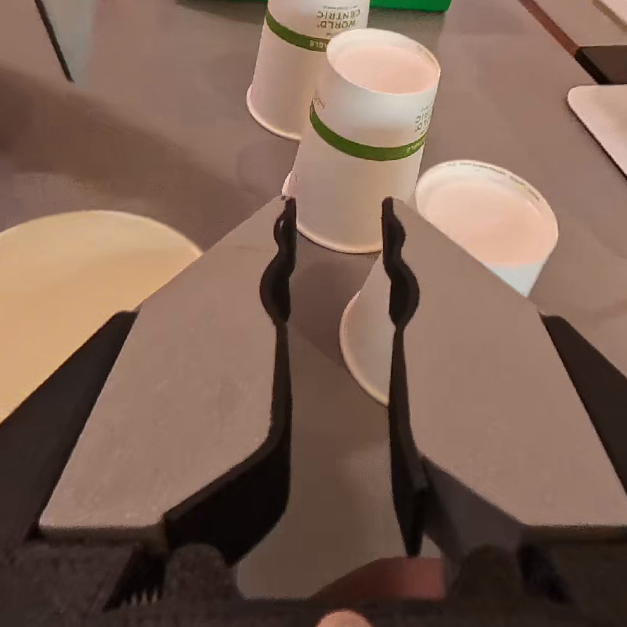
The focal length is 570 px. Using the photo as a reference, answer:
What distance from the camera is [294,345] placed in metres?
0.314

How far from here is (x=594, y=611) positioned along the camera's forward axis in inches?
2.28

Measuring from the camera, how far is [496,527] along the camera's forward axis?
0.217 ft

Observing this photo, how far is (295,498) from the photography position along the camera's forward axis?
271mm

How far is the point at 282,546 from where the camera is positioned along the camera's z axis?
25.9 centimetres

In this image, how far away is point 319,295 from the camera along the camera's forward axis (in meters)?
0.334

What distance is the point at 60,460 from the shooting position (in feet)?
0.243
